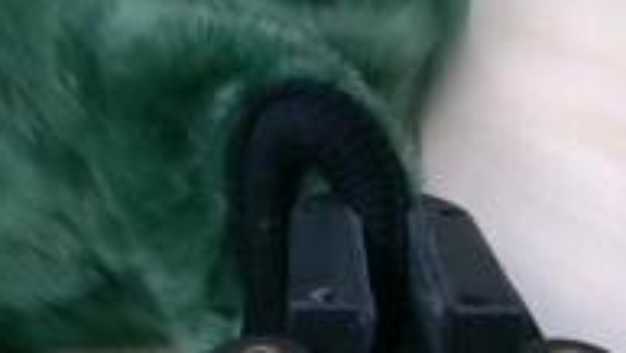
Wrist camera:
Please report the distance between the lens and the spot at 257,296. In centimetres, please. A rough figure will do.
Maybe 9 cm.
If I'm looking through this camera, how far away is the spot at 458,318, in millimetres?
About 71 mm from the camera.
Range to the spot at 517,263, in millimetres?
The spot at 517,263 sits about 182 mm away.
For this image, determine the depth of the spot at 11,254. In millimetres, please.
158 mm from the camera.
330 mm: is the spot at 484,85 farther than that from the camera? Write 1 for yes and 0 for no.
0
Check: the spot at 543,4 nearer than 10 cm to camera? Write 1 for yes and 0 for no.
0
